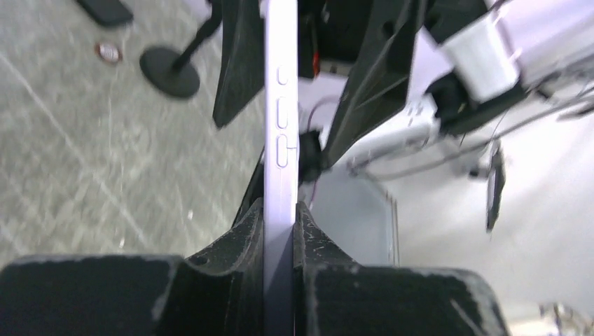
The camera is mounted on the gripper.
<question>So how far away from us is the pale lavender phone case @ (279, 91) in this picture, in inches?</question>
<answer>4.5 inches</answer>
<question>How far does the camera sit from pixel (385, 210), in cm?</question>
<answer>101.5 centimeters</answer>
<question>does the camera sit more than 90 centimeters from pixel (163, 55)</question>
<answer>No</answer>
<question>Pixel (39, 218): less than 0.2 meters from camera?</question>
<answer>No</answer>
